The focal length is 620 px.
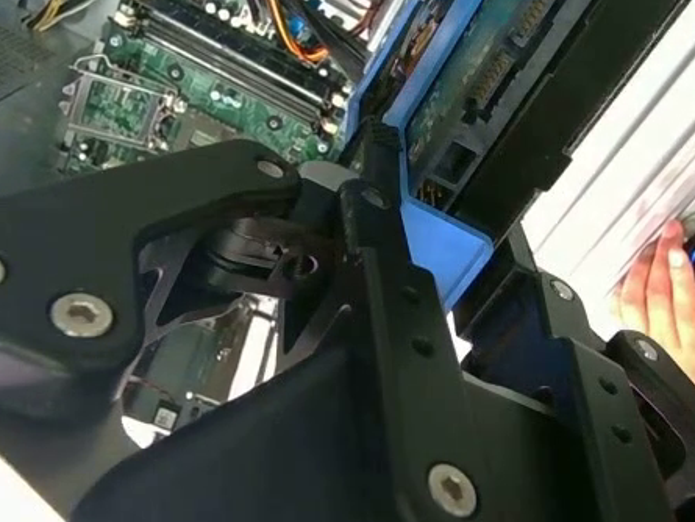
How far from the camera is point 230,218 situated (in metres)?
0.100

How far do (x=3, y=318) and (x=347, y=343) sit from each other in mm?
41

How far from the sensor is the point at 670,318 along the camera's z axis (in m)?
0.481

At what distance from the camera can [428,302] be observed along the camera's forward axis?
8.9 cm

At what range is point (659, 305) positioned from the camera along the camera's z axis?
0.480 m

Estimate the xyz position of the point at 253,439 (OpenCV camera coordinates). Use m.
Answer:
(-0.010, 0.019, 0.069)

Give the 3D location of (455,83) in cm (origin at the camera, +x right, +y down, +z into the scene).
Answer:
(2.3, -3.8, 12.8)

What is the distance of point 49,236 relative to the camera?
7.6 cm

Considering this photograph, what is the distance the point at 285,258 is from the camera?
109mm

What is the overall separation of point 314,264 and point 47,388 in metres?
0.053

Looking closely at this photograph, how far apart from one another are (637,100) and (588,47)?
0.377 meters

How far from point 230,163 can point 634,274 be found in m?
0.468

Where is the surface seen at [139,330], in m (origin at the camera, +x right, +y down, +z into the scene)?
(-0.023, 0.008, 0.072)

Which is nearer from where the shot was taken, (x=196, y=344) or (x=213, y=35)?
(x=213, y=35)

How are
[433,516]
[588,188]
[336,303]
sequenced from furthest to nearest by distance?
[588,188] > [336,303] > [433,516]

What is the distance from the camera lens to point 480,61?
11.8 centimetres

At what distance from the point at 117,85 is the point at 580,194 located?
13.86 inches

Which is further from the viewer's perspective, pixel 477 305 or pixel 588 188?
pixel 588 188

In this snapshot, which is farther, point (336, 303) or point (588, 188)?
point (588, 188)

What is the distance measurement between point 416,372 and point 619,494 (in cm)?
2.8

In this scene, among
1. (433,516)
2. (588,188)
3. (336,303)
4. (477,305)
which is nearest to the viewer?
(433,516)

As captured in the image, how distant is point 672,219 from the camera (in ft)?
1.592

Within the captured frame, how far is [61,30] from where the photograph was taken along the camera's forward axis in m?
0.425
